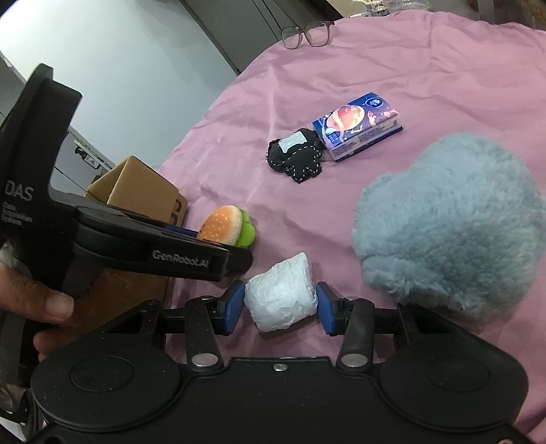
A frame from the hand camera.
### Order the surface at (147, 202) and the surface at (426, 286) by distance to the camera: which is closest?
The surface at (426, 286).

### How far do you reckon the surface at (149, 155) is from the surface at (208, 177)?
45.0 in.

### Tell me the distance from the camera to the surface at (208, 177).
12.3 in.

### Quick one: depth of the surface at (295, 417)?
1.6 in.

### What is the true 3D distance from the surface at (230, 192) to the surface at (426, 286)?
9.0 in.

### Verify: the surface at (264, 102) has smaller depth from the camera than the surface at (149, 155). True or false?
True.

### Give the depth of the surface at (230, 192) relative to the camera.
10.6 in.

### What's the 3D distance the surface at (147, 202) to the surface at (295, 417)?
10.2 in.

